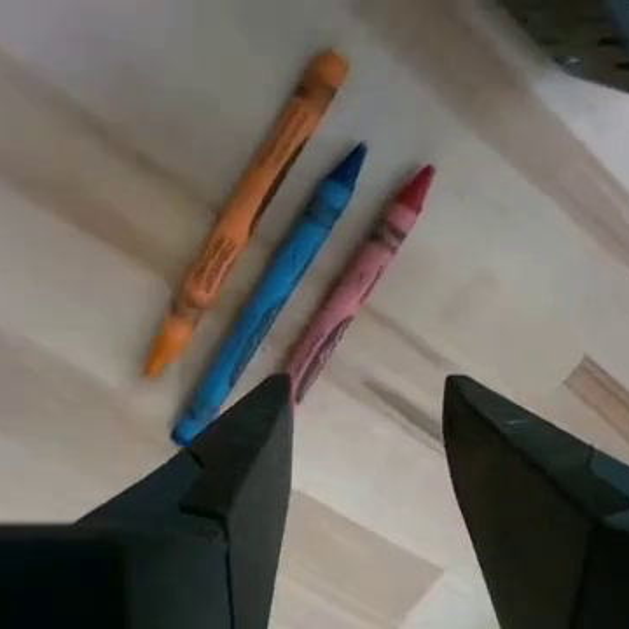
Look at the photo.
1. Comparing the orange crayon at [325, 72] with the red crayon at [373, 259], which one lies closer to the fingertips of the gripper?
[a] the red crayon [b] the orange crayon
[a]
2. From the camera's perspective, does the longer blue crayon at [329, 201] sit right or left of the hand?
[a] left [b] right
[a]
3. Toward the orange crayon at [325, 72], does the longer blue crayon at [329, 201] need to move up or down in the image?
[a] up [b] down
[a]
